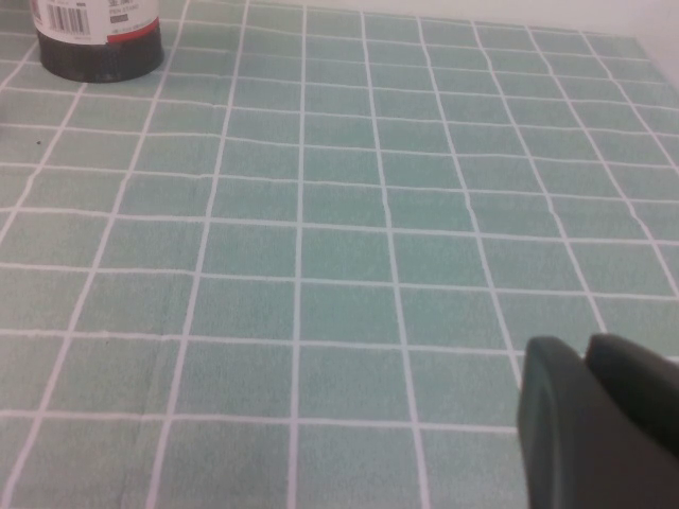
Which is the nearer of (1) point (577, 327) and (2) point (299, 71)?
(1) point (577, 327)

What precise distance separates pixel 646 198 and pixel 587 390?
32.6 cm

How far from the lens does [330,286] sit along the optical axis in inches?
11.55

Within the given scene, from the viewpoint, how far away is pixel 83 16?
36.8cm

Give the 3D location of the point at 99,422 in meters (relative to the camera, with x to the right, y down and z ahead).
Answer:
(-0.082, 0.057, 0.230)

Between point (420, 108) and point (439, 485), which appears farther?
point (420, 108)

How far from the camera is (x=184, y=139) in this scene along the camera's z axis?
0.370 metres

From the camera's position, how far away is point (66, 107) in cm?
37.9

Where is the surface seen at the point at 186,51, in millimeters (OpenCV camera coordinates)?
(-100, -147, 447)

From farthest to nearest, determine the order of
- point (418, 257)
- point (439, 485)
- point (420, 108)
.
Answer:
point (420, 108), point (418, 257), point (439, 485)

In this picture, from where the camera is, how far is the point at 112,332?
0.260 metres

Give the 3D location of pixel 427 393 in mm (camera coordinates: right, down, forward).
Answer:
(38, 53, 255)

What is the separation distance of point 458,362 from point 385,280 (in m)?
0.054

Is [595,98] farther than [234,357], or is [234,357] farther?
[595,98]

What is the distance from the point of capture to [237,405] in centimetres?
24.1

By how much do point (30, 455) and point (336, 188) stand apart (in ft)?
0.658

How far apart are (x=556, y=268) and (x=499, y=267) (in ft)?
0.097

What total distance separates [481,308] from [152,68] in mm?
272

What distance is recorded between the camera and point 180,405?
239mm

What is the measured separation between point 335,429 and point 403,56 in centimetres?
33.2

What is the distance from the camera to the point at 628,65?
0.522 m

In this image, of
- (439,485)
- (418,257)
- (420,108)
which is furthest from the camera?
(420,108)

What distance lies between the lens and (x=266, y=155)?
367 millimetres
